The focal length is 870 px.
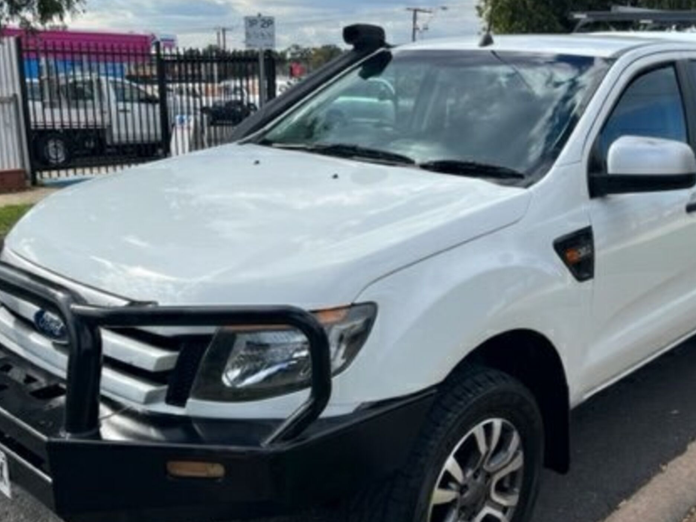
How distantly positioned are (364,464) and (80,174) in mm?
12660

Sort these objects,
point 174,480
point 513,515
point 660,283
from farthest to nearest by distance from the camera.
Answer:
1. point 660,283
2. point 513,515
3. point 174,480

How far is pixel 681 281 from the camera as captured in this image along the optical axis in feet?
12.5

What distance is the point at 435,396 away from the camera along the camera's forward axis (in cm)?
247

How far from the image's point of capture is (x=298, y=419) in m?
2.18

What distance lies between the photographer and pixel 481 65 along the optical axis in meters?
3.71

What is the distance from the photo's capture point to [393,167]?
326 centimetres

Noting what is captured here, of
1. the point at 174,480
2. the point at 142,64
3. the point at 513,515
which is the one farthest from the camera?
the point at 142,64

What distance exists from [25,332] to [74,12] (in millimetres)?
8828

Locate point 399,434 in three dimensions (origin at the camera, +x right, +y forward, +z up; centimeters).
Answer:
(14, 236, -47)

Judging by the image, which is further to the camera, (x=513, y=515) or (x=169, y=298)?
(x=513, y=515)

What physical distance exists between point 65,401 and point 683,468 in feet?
8.97

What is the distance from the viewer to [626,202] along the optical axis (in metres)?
3.30

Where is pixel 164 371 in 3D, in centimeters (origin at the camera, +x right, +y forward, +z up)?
(-48, 233, -29)

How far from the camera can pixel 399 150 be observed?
3.42 meters

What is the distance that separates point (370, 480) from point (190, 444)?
0.49 meters

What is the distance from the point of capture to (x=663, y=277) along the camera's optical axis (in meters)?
3.64

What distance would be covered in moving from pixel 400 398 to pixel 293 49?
157ft

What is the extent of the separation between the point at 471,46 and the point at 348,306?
2.01 m

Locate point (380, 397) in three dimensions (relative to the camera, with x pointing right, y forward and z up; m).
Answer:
(0.09, 2.33, -0.37)

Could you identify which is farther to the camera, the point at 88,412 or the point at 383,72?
the point at 383,72

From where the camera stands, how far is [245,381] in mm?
2273

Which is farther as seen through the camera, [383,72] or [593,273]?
[383,72]
